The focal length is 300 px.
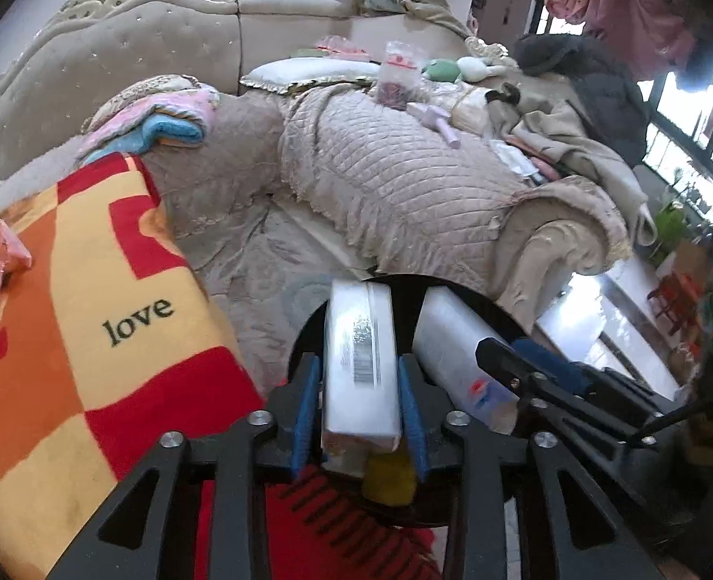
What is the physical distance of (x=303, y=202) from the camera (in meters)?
1.09

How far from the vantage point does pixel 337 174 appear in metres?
0.88

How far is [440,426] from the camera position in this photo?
75 mm

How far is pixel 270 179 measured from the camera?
107.5cm

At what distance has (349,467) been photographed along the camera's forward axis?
32.5cm

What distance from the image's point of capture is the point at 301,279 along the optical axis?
893 millimetres

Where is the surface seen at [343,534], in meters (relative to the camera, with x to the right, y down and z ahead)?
(-0.006, 0.119, 0.109)

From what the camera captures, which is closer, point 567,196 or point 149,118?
point 567,196

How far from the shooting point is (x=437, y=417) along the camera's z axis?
0.08 meters

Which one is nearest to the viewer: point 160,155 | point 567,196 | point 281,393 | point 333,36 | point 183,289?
point 281,393

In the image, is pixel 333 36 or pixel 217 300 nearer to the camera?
pixel 217 300

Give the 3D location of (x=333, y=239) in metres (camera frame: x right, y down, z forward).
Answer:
(-0.079, -0.173, 1.009)

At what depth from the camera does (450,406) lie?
85 mm

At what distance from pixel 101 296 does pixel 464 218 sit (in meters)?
0.64

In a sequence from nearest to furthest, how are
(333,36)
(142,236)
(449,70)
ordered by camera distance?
(142,236), (449,70), (333,36)

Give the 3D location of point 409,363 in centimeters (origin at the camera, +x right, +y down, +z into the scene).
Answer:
(2.0, 2.7, 10.8)

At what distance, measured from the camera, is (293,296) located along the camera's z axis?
843 millimetres

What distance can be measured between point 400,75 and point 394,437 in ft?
3.80

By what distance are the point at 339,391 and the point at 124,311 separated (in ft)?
0.58

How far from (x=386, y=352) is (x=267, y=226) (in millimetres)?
1022

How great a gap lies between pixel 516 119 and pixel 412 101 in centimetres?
38.2

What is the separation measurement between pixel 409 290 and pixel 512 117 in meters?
0.93
